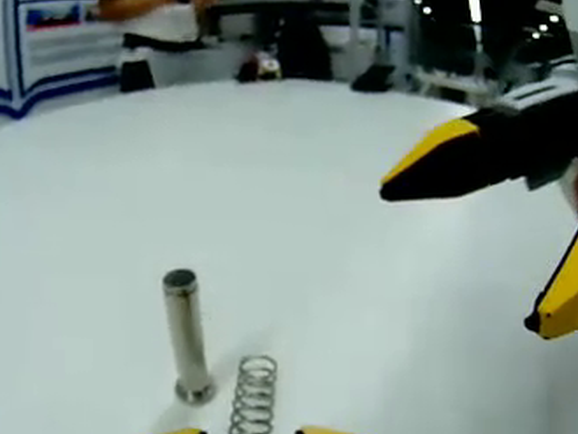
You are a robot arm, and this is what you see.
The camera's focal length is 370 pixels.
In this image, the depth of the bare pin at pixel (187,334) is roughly 4.6 inches.
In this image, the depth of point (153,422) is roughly 4.8 inches.
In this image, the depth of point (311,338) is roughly 6.8 inches.
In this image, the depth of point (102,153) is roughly 17.7 inches.
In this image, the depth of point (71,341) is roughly 6.0 inches.
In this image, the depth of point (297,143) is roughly 20.0 inches.
